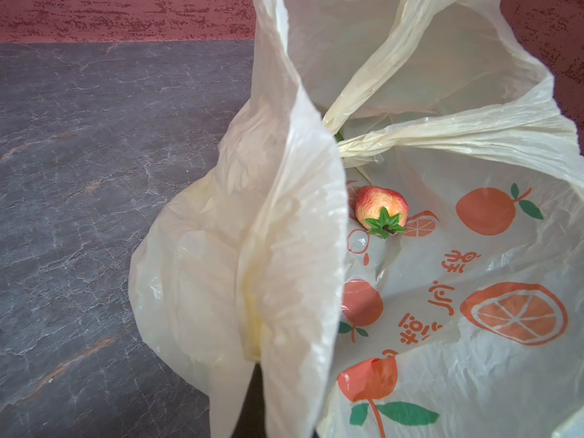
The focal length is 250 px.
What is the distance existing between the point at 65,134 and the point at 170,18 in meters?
0.333

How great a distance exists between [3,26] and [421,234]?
2.379 ft

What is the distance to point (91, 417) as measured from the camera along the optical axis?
16.9 cm

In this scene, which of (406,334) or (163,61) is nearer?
(406,334)

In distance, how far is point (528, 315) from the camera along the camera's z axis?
0.572 feet

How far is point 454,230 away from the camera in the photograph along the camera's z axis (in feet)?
0.865

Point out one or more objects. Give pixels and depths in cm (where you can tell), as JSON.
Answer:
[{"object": "knot", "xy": [357, 153]}, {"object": "green leaf cap", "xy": [384, 225], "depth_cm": 29.4}]

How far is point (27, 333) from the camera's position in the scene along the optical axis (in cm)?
18.6

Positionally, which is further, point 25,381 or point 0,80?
point 0,80

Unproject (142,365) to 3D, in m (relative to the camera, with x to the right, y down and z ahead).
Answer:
(-0.123, 0.112, 0.193)

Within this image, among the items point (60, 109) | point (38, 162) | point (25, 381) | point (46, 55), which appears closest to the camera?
point (25, 381)

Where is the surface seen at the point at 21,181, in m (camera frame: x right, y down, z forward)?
(-0.306, -0.039, 0.254)

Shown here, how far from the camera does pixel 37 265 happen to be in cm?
21.3

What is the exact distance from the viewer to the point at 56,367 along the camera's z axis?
0.588 feet

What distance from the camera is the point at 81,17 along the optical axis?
0.420 meters

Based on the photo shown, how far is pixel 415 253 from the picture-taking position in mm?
275

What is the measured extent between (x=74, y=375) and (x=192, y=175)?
0.215m

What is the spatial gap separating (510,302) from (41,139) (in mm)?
509
